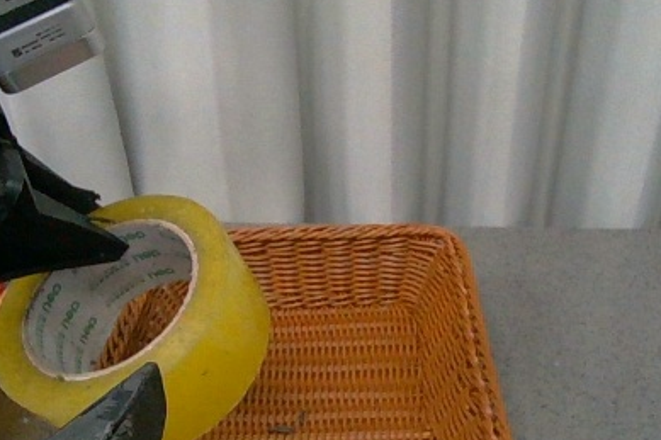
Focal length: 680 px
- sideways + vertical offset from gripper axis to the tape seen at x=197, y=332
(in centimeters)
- 8.0 centimeters left, 10.2 centimeters down
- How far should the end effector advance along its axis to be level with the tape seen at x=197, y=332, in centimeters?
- Around 13.8 centimeters
